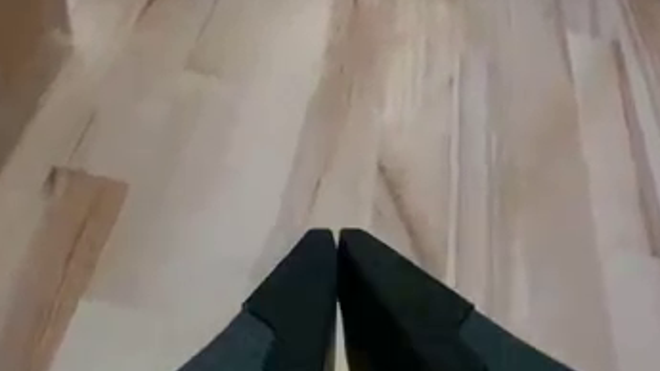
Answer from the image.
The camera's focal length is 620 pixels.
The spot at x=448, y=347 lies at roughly 67 mm from the camera.
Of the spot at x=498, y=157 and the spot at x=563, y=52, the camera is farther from the spot at x=563, y=52.
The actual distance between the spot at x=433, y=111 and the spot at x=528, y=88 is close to 84 mm.
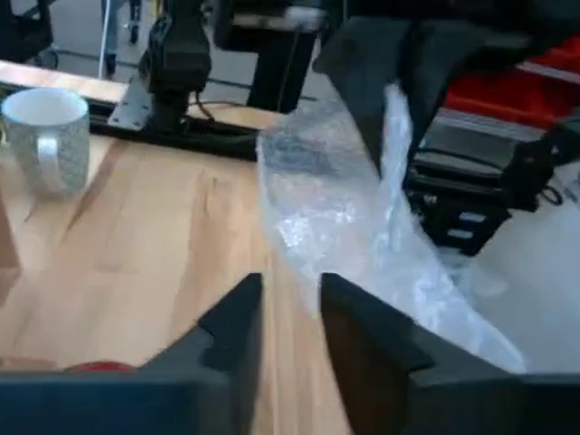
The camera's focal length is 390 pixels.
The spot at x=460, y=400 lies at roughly 48 mm from the camera.
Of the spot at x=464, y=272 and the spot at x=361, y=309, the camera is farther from the spot at x=464, y=272.
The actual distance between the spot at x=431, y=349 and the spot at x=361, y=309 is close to 18 mm.
